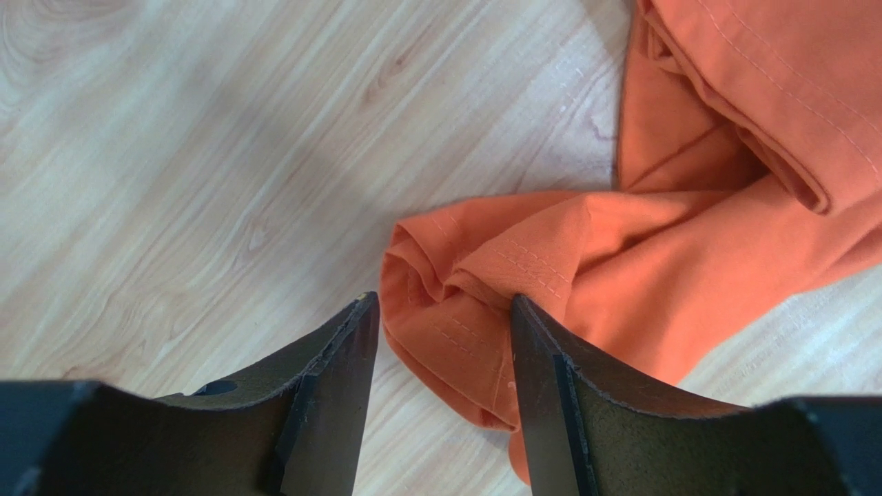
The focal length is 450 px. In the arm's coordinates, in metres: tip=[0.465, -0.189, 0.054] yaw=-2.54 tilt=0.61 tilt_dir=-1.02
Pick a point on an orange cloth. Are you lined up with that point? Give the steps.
Orange cloth: at (657, 262)
Spot straight below the gripper: (443, 295)
Gap right in the image ~ 0.077 m
Gap up in the image ~ 0.011 m
Image right, in the arm's axes = (cos(yaw), sin(yaw)) = (cos(-2.54), sin(-2.54)) = (-0.824, -0.566)
Image up, in the arm's axes = (-sin(yaw), cos(yaw)) = (0.566, -0.824)
Move = gap right * image right + gap up * image up = 0.077 * (-0.824, -0.566) + 0.011 * (0.566, -0.824) = (-0.057, -0.053) m
Target = tip + move = (0.465, -0.189) + (-0.057, -0.053) = (0.408, -0.242) m
Distance to move = sqrt((-0.057)**2 + (-0.053)**2) = 0.078 m
Lined up (within 0.02 m)? 0.078 >= 0.02, so no
